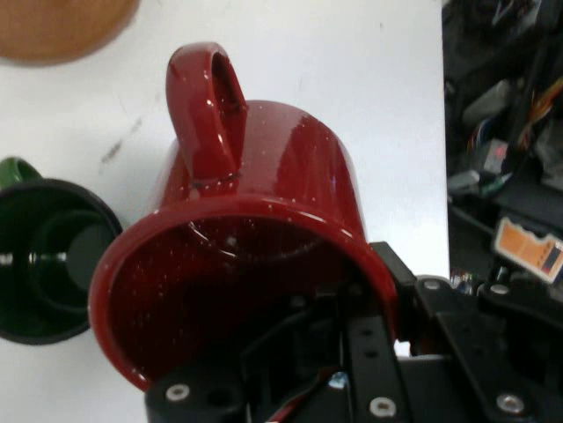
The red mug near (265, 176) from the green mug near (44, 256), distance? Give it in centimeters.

27.2 centimetres

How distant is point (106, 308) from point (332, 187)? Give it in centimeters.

7.7 centimetres

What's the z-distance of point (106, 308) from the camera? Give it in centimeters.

15.8 centimetres

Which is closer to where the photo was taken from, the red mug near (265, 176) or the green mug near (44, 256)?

the red mug

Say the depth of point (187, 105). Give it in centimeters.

14.0 centimetres

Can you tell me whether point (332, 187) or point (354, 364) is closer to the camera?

point (354, 364)

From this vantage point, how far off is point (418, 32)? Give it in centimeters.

40.4 centimetres

